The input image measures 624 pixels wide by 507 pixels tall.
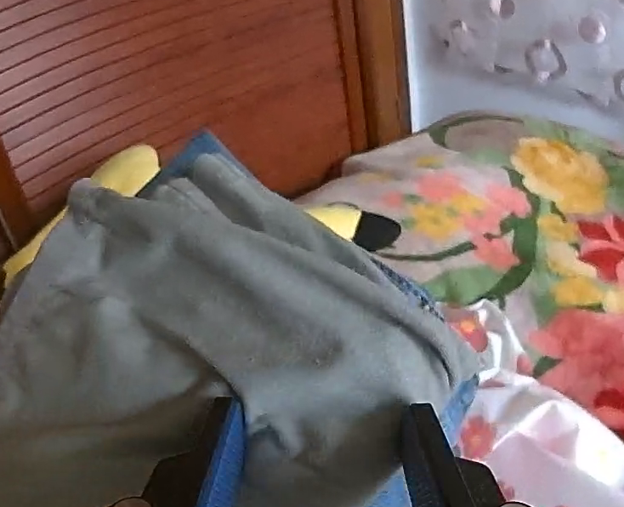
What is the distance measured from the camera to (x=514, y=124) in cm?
104.0

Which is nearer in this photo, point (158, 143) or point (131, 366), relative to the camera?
point (131, 366)

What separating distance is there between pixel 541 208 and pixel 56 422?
855 millimetres

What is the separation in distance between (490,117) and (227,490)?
112.4 centimetres

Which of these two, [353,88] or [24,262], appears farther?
[353,88]

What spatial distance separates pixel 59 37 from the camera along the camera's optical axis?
583 millimetres

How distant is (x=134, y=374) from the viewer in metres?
0.124

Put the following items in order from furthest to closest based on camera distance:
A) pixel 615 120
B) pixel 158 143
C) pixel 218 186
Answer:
pixel 615 120 → pixel 158 143 → pixel 218 186

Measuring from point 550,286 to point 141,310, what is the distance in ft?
2.199

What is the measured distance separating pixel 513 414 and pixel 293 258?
0.373 m

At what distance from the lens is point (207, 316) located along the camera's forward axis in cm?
12.8

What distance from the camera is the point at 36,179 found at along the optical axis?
62.5 cm

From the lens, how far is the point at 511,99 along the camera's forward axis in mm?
1766

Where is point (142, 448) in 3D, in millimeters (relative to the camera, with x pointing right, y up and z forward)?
(-40, -46, 114)

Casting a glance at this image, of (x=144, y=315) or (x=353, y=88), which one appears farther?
(x=353, y=88)

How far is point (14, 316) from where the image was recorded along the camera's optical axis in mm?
151

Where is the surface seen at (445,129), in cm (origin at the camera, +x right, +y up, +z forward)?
(27.8, 26.2, 105.6)

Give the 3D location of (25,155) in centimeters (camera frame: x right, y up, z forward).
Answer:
(-37.3, 13.2, 60.3)

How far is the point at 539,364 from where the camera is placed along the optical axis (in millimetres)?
572

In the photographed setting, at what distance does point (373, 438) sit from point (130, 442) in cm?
5.7

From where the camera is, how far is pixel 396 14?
183.9 centimetres

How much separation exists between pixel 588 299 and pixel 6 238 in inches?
32.16

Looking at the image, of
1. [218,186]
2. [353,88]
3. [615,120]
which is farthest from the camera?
[615,120]
